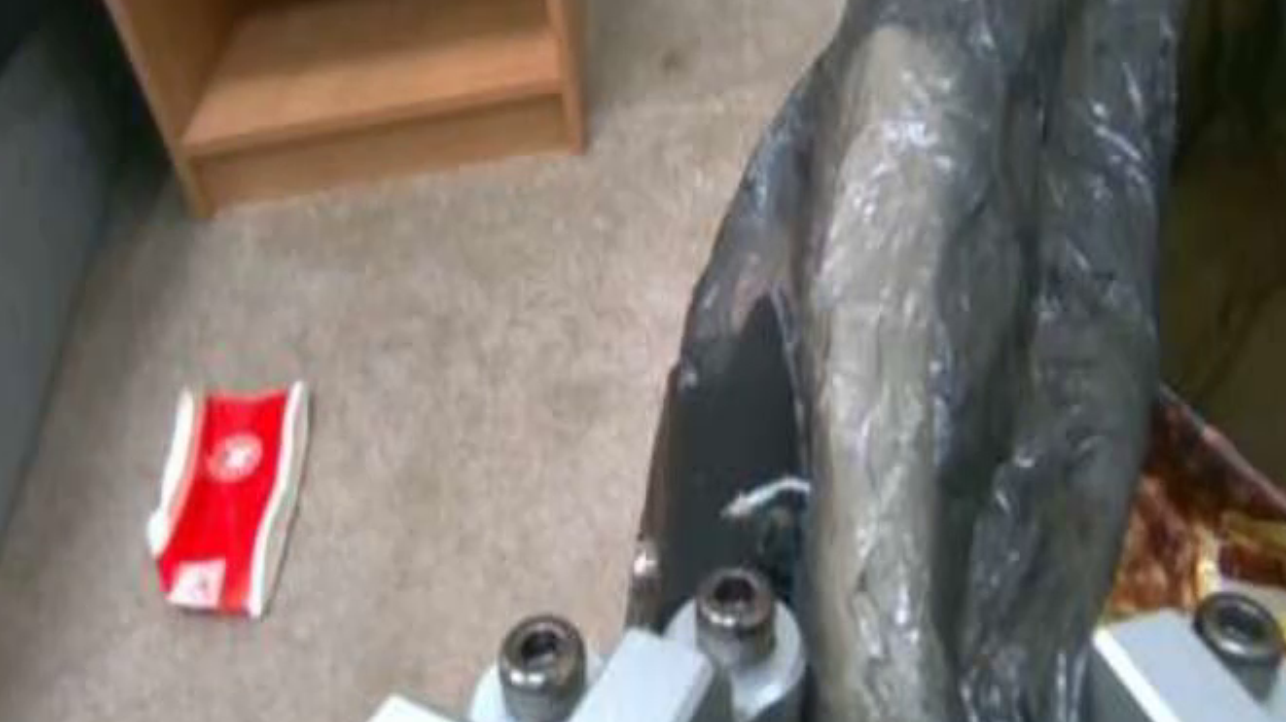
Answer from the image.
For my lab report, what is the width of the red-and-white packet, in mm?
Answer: My estimate is 105mm.
